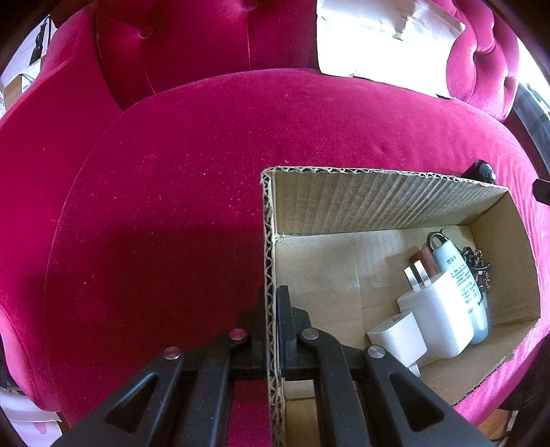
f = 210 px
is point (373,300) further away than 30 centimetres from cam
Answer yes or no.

No.

